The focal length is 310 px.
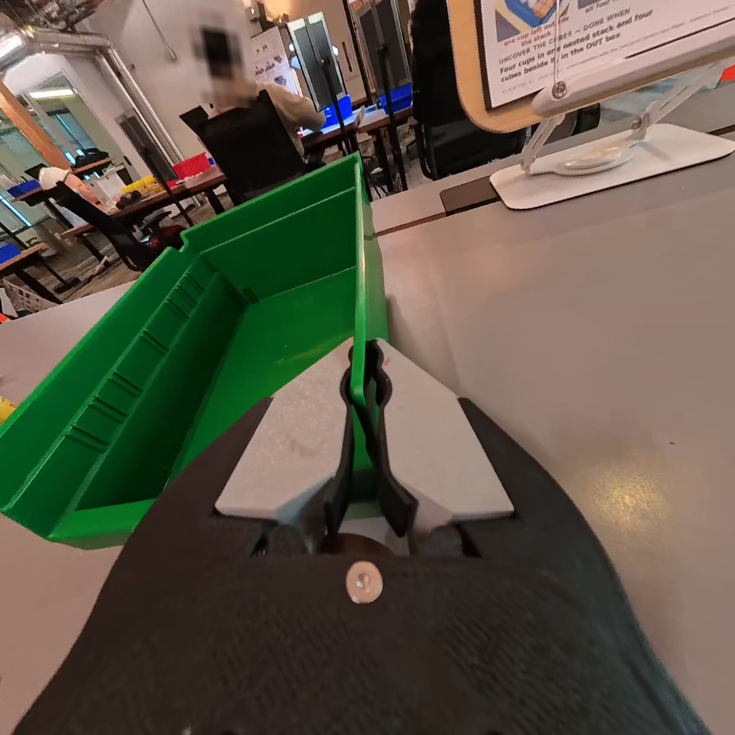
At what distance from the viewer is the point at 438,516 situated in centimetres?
6.4

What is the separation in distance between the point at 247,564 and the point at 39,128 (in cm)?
707.2

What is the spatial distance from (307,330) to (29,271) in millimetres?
7262

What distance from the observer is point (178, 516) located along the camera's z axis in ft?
0.207

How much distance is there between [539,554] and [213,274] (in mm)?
390

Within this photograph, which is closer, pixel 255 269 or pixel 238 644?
pixel 238 644

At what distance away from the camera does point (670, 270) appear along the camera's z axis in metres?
0.239

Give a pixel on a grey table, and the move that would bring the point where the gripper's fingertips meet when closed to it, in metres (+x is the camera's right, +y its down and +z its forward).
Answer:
(557, 358), offset (0.133, 0.008, 0.062)

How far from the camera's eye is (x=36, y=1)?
3.983 m

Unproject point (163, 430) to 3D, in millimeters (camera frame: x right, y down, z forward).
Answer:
(-161, 50, 244)

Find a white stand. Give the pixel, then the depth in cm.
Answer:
[616,159], 37.7 cm

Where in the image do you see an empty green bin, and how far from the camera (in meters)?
[278, 318], 0.339 meters

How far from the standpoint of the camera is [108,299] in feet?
2.255

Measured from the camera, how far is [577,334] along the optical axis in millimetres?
224

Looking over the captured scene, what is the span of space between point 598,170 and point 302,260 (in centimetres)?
37.6

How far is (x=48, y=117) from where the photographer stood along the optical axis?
15.800 ft

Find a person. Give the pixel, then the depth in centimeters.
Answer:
(278, 103), 159.3 centimeters

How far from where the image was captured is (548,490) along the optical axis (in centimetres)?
6.8

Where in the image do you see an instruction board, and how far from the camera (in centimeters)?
(577,51), 26.5 centimeters

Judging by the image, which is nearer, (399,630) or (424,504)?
(399,630)

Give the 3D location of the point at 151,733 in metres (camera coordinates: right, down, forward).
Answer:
(-0.026, 0.043, 0.037)

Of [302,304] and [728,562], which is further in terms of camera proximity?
[302,304]
